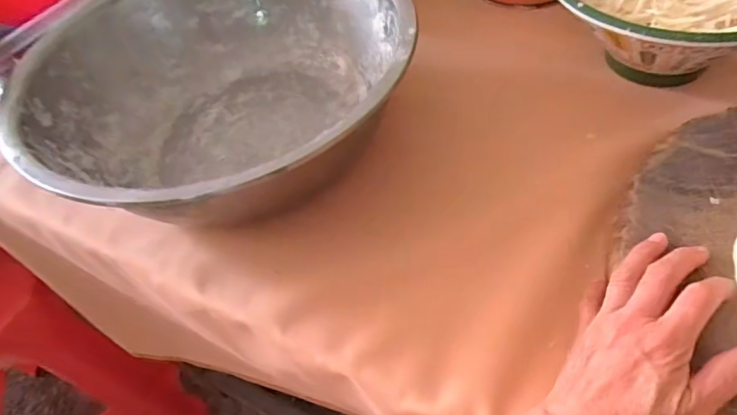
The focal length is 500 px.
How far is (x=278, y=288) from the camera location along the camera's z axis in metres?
0.399

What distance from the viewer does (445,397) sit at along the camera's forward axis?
0.325 metres

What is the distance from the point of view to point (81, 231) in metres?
0.466

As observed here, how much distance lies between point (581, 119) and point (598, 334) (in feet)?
0.794

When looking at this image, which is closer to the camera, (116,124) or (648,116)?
(648,116)

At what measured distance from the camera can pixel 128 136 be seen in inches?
20.54

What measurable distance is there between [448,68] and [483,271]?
8.88 inches

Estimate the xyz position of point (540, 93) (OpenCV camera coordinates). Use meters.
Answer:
(0.169, -0.110, 0.481)

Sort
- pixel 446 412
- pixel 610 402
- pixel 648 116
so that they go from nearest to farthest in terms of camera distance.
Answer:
pixel 610 402
pixel 446 412
pixel 648 116

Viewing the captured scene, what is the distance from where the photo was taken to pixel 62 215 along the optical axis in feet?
1.571

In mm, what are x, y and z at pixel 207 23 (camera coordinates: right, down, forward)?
(-174, -203, 593)

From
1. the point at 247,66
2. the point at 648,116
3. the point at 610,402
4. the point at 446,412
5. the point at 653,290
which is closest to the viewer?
the point at 610,402

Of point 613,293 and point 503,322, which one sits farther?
point 503,322

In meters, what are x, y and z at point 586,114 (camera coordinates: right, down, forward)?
(0.206, -0.087, 0.459)

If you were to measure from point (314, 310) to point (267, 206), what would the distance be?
0.311 ft

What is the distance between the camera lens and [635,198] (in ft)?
1.139

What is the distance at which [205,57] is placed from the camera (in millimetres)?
592

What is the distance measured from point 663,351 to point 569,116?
10.56 inches

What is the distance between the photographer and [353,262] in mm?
397

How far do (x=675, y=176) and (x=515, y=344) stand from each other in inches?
6.88

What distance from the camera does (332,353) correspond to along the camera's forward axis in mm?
363

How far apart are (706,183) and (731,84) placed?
7.00 inches

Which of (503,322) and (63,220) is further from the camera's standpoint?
(63,220)
